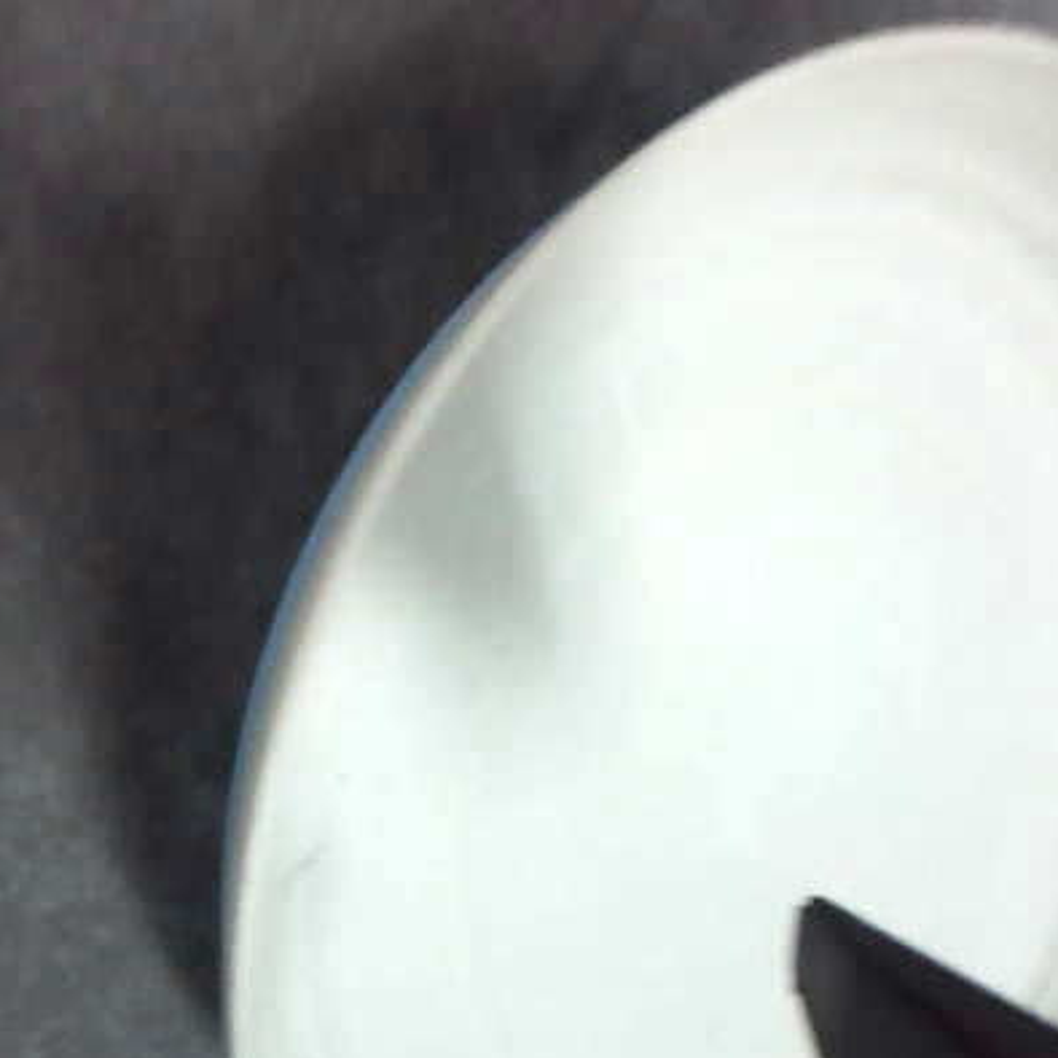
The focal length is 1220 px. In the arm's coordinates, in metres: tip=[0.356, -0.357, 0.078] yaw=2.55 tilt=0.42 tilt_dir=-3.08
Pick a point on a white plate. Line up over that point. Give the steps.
White plate: pixel (750, 575)
Spot straight below the gripper: (289, 862)
Error right in the picture: about 0.075 m
Error up in the picture: about 0.034 m
Picture right, in the arm's axes = (cos(yaw), sin(yaw)) = (cos(2.55), sin(2.55)) = (-0.830, 0.558)
Picture up, in the arm's axes = (-sin(yaw), cos(yaw)) = (-0.558, -0.830)
Move = error right * picture right + error up * picture up = 0.075 * (-0.830, 0.558) + 0.034 * (-0.558, -0.830) = (-0.081, 0.014) m
Goal = tip + move = (0.356, -0.357) + (-0.081, 0.014) = (0.275, -0.343) m
Length of the move = sqrt((-0.081)^2 + 0.014^2) = 0.082 m
Lined up already (within 0.02 m)? 0.082 >= 0.02, so no
